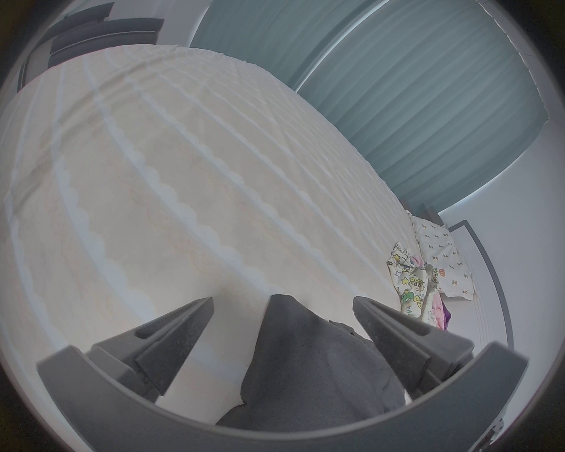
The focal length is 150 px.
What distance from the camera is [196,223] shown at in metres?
0.127

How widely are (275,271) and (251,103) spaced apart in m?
0.397

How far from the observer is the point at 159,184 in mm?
119

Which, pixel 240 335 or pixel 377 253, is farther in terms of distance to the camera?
pixel 377 253

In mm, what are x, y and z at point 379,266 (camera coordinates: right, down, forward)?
(212, 88, 294)

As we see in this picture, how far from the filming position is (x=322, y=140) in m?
0.485

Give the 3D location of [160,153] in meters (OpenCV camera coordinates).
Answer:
(-0.134, -0.080, 0.131)

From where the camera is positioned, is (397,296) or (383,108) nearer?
(397,296)

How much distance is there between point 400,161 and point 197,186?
156.4cm

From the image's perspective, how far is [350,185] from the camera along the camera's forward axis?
41.1 centimetres

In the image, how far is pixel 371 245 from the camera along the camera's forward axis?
0.315 metres

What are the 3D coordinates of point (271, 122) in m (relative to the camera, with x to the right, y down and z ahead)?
(-0.024, -0.246, 0.318)

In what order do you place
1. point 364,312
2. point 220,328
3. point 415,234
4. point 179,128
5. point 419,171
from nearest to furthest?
point 364,312 < point 220,328 < point 179,128 < point 415,234 < point 419,171

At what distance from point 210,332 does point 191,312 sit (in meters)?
0.045

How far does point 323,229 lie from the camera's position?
0.232m

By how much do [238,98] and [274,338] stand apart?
0.456m

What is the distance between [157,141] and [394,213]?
0.909m

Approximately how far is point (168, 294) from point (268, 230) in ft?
0.378

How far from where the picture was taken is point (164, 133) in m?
0.142

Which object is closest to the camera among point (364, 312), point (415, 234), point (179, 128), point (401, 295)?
point (364, 312)

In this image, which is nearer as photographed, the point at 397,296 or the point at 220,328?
the point at 220,328

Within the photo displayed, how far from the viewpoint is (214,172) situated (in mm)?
163

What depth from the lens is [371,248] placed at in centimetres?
30.8
